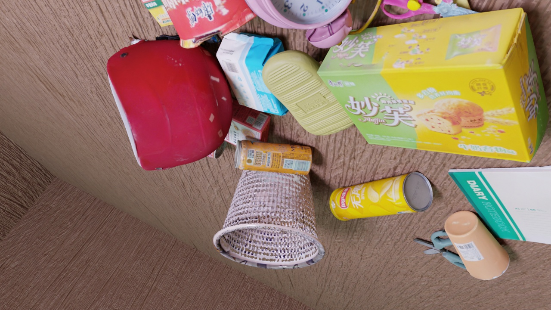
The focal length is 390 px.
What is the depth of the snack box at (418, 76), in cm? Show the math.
Edge pixels: (317, 73), (541, 74)
Actual span across the view ≈ 25.7 cm
Span in pixels = √((541 - 317)² + (74 - 73)²) = 224 px
Depth = focal length × actual span / span in pixels = 390 × 25.7 / 224 = 44.7 cm
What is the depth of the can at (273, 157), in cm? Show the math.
Edge pixels: (235, 154), (312, 161)
Actual span across the view ≈ 15.0 cm
Span in pixels = √((312 - 235)² + (161 - 154)²) = 77 px
Depth = focal length × actual span / span in pixels = 390 × 15.0 / 77 = 76.0 cm
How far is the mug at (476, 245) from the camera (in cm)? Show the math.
Edge pixels: (450, 215), (500, 276)
Actual span across the view ≈ 14.4 cm
Span in pixels = √((500 - 450)² + (276 - 215)²) = 79 px
Depth = focal length × actual span / span in pixels = 390 × 14.4 / 79 = 71.1 cm
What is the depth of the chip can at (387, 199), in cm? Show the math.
Edge pixels: (330, 209), (432, 188)
Actual span across the view ≈ 20.0 cm
Span in pixels = √((432 - 330)² + (209 - 188)²) = 104 px
Depth = focal length × actual span / span in pixels = 390 × 20.0 / 104 = 75.0 cm
